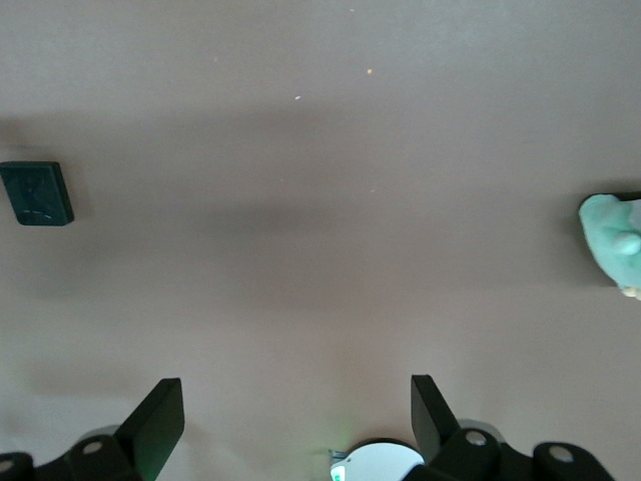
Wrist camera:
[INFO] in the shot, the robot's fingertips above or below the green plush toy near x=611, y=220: below
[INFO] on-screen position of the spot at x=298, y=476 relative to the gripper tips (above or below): below
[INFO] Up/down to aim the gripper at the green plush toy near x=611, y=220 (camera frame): up
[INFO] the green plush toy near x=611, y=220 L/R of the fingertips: right
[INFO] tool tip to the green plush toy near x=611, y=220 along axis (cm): 24.0
